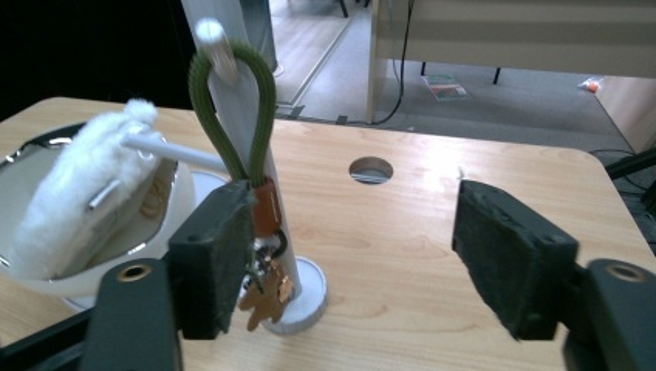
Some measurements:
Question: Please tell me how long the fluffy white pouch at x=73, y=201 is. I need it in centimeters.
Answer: About 13.0 cm.

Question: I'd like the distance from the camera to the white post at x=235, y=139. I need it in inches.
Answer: About 5.7 in from the camera.

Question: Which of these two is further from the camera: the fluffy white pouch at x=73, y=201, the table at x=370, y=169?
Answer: The table is the more distant one.

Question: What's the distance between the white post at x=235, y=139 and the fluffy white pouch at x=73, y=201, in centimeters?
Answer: It's about 10.2 cm.

